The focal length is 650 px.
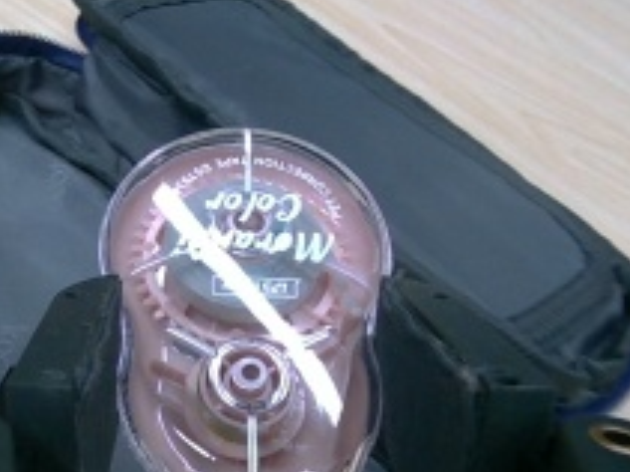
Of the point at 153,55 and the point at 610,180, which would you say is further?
the point at 610,180

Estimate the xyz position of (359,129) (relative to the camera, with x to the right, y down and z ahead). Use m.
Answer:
(0.014, -0.036, 0.233)

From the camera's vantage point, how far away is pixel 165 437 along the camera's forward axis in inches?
3.33

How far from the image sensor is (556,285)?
202 mm

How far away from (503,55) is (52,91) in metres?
0.202

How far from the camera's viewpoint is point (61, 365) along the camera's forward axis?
69mm

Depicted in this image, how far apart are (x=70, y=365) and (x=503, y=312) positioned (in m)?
0.138

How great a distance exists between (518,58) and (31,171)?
0.223 meters

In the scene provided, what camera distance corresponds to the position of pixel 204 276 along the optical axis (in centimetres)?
9.6

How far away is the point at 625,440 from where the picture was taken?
7.4 cm

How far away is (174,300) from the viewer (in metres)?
0.094

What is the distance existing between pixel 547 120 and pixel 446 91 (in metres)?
0.044

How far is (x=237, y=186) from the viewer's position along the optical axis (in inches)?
4.36

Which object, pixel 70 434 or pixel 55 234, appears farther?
pixel 55 234

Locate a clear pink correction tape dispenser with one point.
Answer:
(249, 330)

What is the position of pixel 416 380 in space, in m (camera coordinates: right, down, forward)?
(0.013, 0.019, 0.086)

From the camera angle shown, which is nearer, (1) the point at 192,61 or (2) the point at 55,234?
(2) the point at 55,234

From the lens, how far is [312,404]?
0.089 metres
